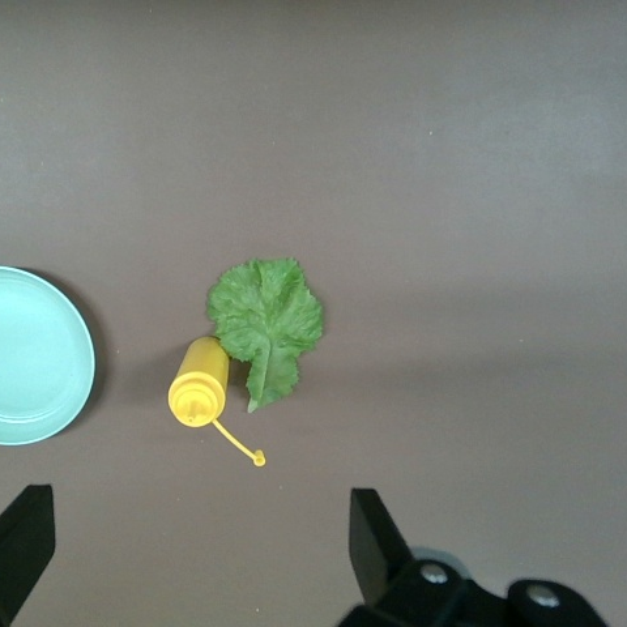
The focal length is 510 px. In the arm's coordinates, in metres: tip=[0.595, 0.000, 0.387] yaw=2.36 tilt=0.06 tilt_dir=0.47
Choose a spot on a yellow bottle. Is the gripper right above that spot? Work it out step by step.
Yellow bottle: at (197, 391)
Spot straight below the gripper: (232, 311)
Gap right in the image: about -0.025 m
Gap up in the image: about -0.043 m
Image right, in the arm's axes = (cos(yaw), sin(yaw)) = (cos(2.36), sin(2.36)) = (-0.710, 0.704)
Image up, in the arm's axes = (-sin(yaw), cos(yaw)) = (-0.704, -0.710)
Move = gap right * image right + gap up * image up = -0.025 * (-0.710, 0.704) + (-0.043) * (-0.704, -0.710) = (0.048, 0.013) m
Target = tip + move = (0.595, 0.000) + (0.048, 0.013) = (0.643, 0.013) m
Length of the move = sqrt(0.048^2 + 0.013^2) = 0.050 m
Lined up (within 0.02 m)? 0.050 >= 0.02, so no
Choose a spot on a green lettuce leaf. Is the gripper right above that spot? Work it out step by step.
Green lettuce leaf: at (264, 310)
Spot straight below the gripper: (232, 311)
Gap right in the image: about 0.034 m
Gap up in the image: about 0.000 m
Image right, in the arm's axes = (cos(yaw), sin(yaw)) = (cos(2.36), sin(2.36)) = (-0.710, 0.704)
Image up, in the arm's axes = (-sin(yaw), cos(yaw)) = (-0.704, -0.710)
Move = gap right * image right + gap up * image up = 0.034 * (-0.710, 0.704) + 0.000 * (-0.704, -0.710) = (-0.024, 0.024) m
Target = tip + move = (0.595, 0.000) + (-0.024, 0.024) = (0.571, 0.024) m
Length of the move = sqrt((-0.024)^2 + 0.024^2) = 0.034 m
Lined up (within 0.02 m)? 0.034 >= 0.02, so no
